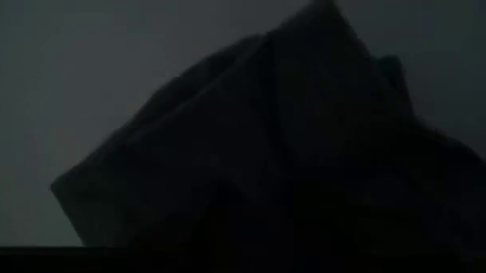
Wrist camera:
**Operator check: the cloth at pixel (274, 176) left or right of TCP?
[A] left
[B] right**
[B]

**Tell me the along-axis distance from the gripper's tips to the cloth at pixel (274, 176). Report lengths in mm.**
18 mm

